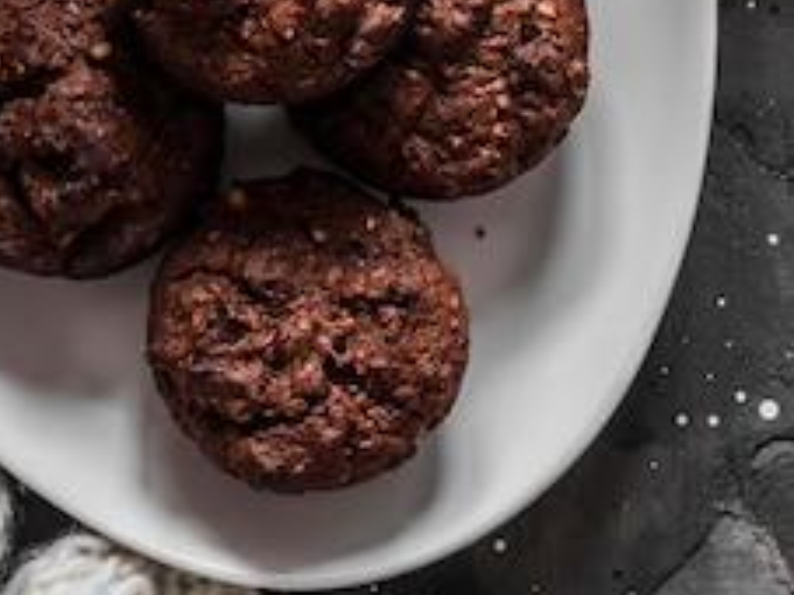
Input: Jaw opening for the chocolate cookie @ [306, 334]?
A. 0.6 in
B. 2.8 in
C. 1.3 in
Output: B
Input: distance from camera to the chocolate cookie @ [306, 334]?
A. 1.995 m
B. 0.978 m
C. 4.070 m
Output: B
